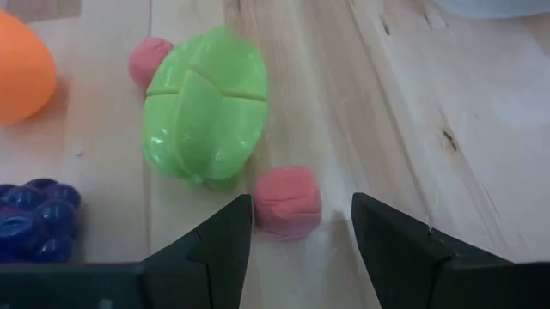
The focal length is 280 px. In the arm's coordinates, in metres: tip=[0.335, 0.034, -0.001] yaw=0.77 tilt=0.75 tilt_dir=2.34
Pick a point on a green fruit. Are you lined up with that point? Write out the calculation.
Green fruit: at (207, 91)
Spot straight below the gripper: (303, 204)
Offset right in the picture ≈ -0.034 m
Offset up in the picture ≈ 0.035 m
Picture right, in the arm's axes = (cos(yaw), sin(yaw)) = (cos(0.77), sin(0.77)) = (0.718, 0.696)
Picture up, in the arm's axes = (-sin(yaw), cos(yaw)) = (-0.696, 0.718)
Move = offset right × picture right + offset up × picture up = -0.034 × (0.718, 0.696) + 0.035 × (-0.696, 0.718) = (-0.049, 0.001) m
New position = tip + move = (0.335, 0.034) + (-0.049, 0.001) = (0.286, 0.035) m
Length of the move = √((-0.049)² + 0.001²) = 0.049 m
Lined up (within 0.02 m)? 0.049 ≥ 0.02, so no
